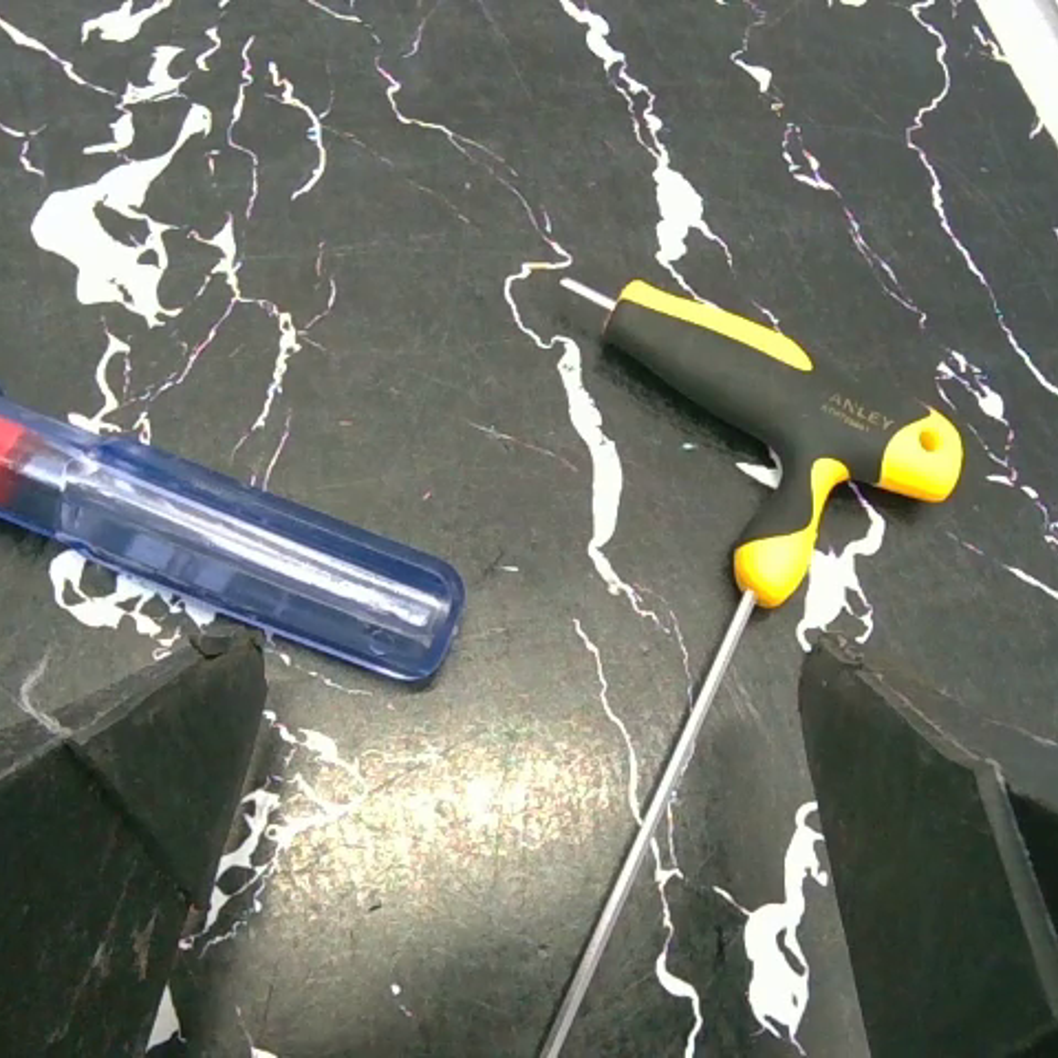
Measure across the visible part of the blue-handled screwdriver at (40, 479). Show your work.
Actual span ≈ 2.0 cm
Opposite edges: (22, 529), (63, 422)
Span in pixels = sqrt((63 - 22)^2 + (529 - 422)^2) = 115 px
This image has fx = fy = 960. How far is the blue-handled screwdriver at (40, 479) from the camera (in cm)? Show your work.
Distance from the camera = focal length * actual span / span in pixels = 960 * 2.0 / 115 = 16.7 cm
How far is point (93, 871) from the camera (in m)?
0.096
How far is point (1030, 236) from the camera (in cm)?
23.9
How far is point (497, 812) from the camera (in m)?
0.166
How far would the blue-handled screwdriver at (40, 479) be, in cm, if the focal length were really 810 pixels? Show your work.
Distance from the camera = focal length * actual span / span in pixels = 810 * 2.0 / 115 = 14.1 cm
